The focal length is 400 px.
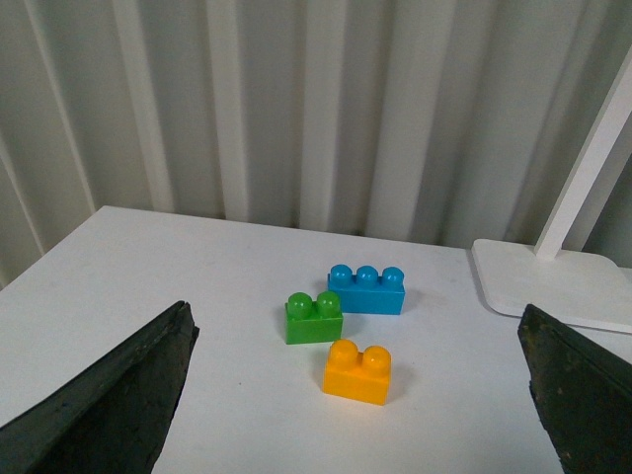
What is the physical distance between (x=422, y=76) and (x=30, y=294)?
603 mm

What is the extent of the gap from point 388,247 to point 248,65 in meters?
0.36

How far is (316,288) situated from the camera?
54.6 centimetres

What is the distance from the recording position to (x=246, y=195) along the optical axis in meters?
0.68

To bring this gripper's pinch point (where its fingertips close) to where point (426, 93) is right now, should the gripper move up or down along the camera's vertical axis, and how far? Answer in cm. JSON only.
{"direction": "up", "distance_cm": 23.4}

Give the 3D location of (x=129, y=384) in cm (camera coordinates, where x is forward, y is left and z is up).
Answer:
(7.1, 3.4, -2.6)

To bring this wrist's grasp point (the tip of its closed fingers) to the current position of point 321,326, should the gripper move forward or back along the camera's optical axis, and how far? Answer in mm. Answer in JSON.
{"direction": "forward", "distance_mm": 343}

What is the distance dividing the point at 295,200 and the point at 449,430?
45.7cm

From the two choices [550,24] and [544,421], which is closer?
[544,421]

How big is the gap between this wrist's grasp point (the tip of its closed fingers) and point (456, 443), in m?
0.34

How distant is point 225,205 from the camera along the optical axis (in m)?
0.72

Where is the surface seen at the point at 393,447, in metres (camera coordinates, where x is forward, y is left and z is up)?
(0.362, -0.073, -0.189)

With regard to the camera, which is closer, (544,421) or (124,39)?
(544,421)

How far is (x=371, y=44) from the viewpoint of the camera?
1.866ft

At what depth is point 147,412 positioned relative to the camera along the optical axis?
0.08 metres

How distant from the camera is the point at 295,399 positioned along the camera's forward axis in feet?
1.30

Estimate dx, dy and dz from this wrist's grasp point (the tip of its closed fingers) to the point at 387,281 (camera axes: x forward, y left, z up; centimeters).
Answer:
(38.2, -7.9, -2.9)

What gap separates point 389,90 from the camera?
0.58 m

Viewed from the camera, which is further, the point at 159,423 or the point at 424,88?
the point at 424,88

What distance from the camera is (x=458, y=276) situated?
1.952 feet

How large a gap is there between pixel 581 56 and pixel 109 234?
0.75 metres

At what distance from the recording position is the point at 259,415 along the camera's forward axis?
0.38m

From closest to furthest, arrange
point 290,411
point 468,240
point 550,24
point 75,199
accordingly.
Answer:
point 290,411 → point 550,24 → point 468,240 → point 75,199

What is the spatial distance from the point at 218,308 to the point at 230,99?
318mm

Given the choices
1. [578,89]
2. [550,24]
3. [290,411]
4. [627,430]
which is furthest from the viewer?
[578,89]

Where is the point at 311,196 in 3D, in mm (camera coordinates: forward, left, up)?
(681, 5, 81)

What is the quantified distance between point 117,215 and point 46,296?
207 mm
